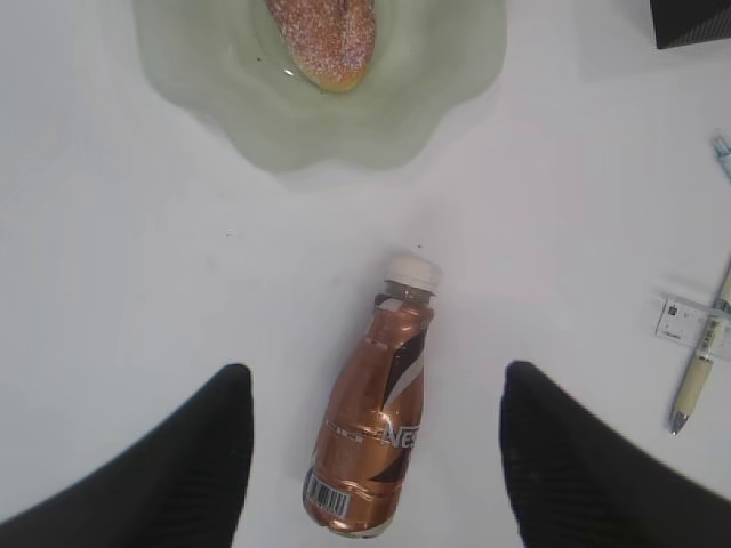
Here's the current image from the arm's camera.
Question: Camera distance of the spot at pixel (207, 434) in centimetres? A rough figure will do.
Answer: 9 cm

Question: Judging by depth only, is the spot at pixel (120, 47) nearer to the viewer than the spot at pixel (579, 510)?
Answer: no

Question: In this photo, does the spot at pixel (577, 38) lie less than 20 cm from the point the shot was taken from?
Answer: no

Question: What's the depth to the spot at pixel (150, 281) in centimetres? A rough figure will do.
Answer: 36 cm

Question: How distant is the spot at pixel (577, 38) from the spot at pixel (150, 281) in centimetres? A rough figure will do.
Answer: 32 cm

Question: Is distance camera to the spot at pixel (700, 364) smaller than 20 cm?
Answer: no

